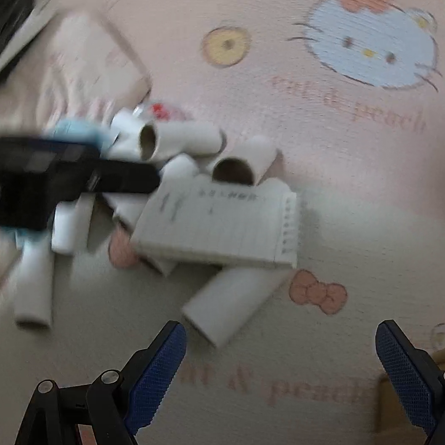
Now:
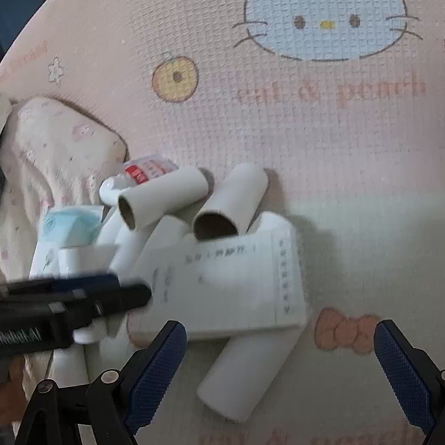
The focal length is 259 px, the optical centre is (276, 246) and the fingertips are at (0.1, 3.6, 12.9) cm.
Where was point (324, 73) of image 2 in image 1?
[350, 89]
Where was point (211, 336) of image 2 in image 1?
[211, 259]
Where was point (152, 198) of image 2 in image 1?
[176, 135]
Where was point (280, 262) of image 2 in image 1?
[284, 215]
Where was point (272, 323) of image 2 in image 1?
[271, 258]
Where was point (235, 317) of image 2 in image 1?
[237, 247]
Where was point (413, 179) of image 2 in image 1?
[392, 195]
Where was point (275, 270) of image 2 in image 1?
[279, 220]
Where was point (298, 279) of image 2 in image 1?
[296, 231]
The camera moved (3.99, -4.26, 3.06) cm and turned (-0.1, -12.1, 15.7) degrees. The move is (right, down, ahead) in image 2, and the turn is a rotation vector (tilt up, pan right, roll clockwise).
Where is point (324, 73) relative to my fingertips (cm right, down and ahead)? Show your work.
Same point in image 1: (350, 89)
Lens distortion: too large to triangulate
Depth by eye ≈ 21.9 cm
Right of the camera ≈ 4.9 cm
Down from the camera ≈ -17.7 cm
From the fingertips = (right, down, depth) − fingertips = (4.9, -17.7, 21.9) − (0.1, 3.6, 12.9) = (4.8, -21.3, 9.0) cm
Would closing now pinch that exact spot? no
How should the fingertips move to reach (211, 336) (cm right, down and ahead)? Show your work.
Same point in image 1: (211, 259)
Lens distortion: small
Corrected for the turn = (211, 259) rotated by (0.1, 12.1, -15.7) degrees = (272, 267)
Shift in y = 267 − 336 = -69 px
Pixels from centre = 267 − 246 = 21 px
Depth = (focal length × move down − pixels from centre × move ahead) / shift = (259 × (-4.26) − 21 × 3.06) / (-69) = (-1103.34 − 64.26) / (-69) = -1167.6 / (-69) = 16.9 cm
Right of the camera ≈ -4.6 cm
Down from the camera ≈ 6.3 cm
From the fingertips = (right, down, depth) − fingertips = (-4.6, 6.3, 16.9) − (0.1, 3.6, 12.9) = (-4.7, 2.7, 4.0) cm
Would closing now pinch that exact spot? no
